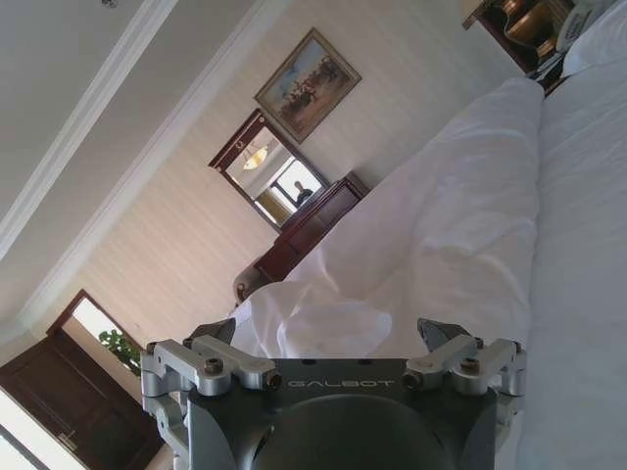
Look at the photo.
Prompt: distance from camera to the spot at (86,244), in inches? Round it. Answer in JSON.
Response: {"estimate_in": 170}

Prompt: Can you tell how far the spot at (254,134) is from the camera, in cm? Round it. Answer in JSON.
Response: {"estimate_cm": 356}

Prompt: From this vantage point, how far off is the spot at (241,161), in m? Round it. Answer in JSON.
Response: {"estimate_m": 3.66}

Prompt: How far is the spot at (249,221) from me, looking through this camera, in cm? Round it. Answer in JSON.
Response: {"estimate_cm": 386}

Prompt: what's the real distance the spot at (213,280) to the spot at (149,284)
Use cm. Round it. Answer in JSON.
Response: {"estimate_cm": 79}

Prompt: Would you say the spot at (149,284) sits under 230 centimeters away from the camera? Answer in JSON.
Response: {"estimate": false}

